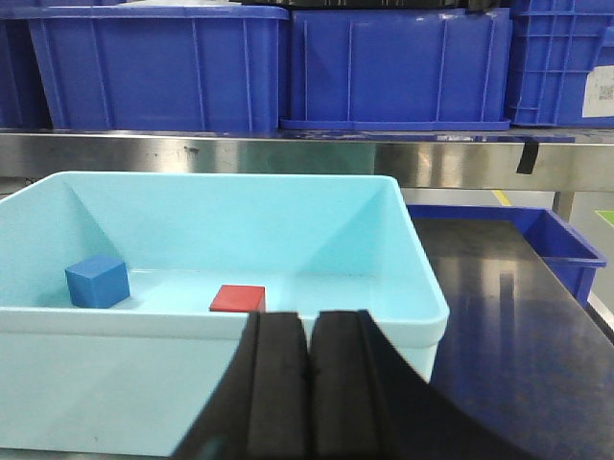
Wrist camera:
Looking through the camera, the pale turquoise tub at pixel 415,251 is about 0.290 meters away.
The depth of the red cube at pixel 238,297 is 0.346 meters.
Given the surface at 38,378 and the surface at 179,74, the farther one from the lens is the surface at 179,74.
